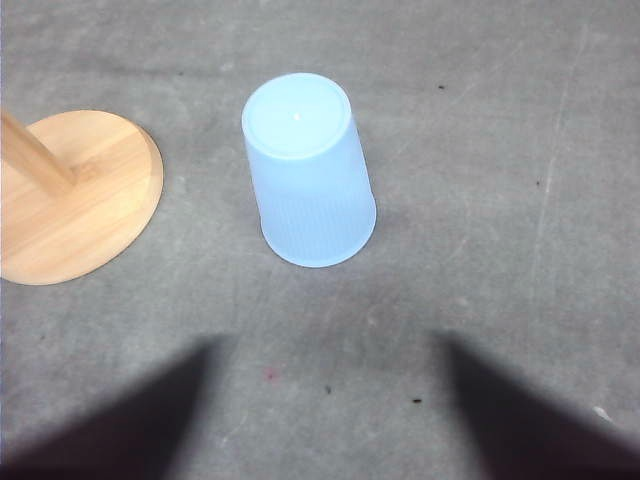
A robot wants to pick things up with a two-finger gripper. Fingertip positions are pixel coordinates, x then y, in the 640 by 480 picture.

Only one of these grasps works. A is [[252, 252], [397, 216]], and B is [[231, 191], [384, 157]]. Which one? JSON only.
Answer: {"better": "B", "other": "misses"}

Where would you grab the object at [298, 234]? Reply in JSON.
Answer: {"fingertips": [[234, 177], [375, 146]]}

